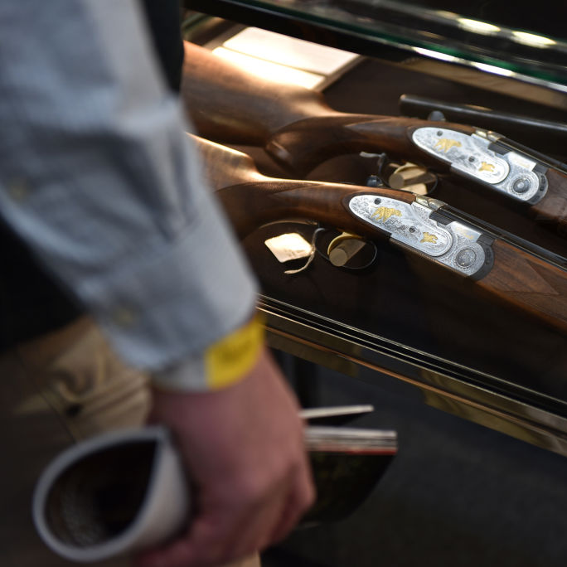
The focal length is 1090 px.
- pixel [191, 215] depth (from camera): 72.1 cm
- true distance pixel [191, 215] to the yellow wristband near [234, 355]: 9.9 cm
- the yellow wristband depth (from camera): 74.0 cm
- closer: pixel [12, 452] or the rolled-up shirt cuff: The rolled-up shirt cuff
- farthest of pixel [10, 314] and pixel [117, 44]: Pixel [10, 314]
